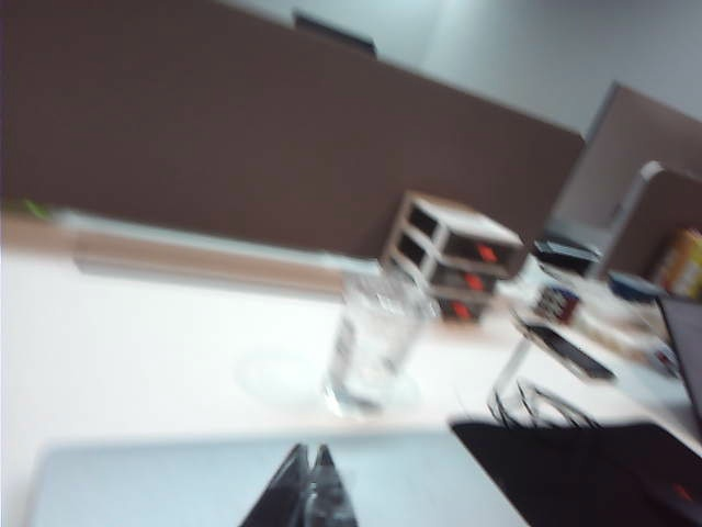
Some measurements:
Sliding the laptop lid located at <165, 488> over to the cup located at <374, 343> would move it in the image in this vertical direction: up.
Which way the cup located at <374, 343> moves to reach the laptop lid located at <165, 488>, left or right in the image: left.
